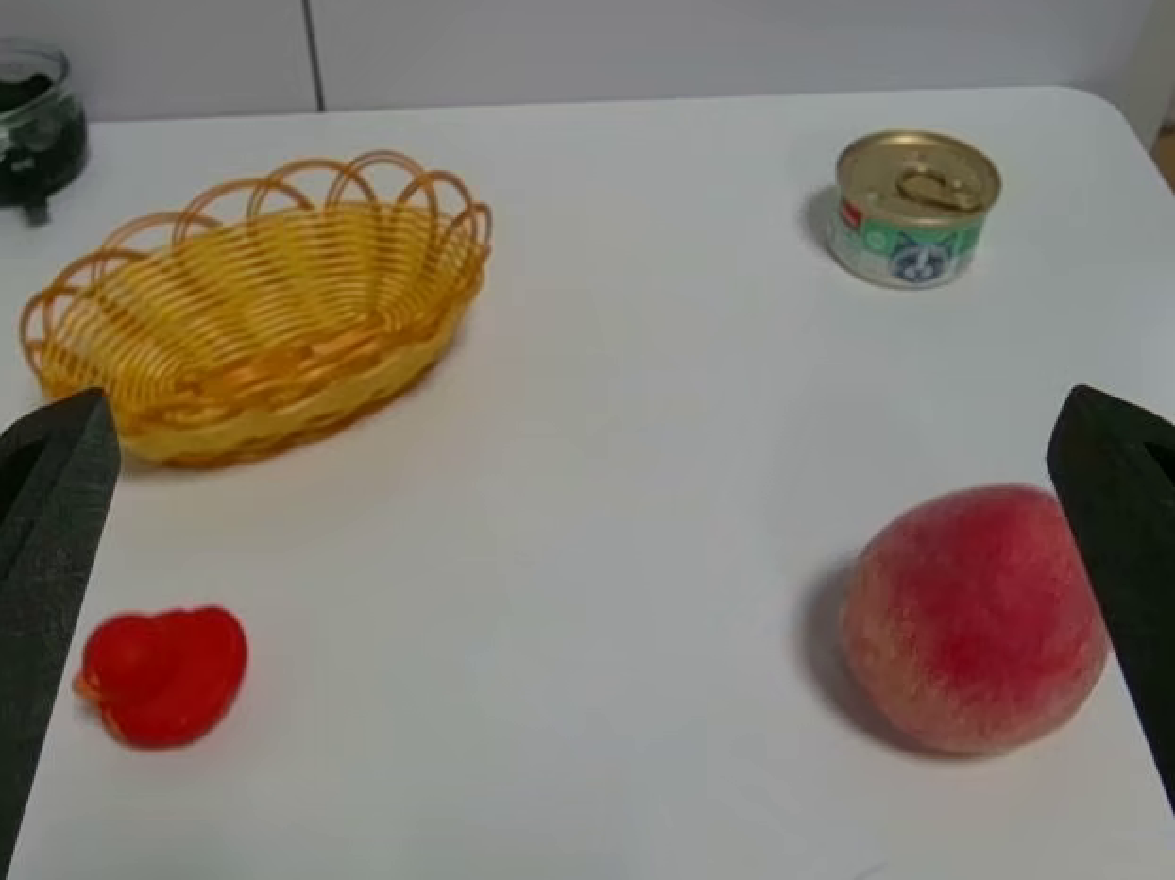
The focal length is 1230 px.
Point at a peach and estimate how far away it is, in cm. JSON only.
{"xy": [971, 620], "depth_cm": 32.4}
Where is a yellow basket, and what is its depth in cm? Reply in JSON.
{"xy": [259, 323], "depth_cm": 48.7}
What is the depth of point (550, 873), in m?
0.350
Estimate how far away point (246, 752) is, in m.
0.380
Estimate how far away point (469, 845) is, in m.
0.356
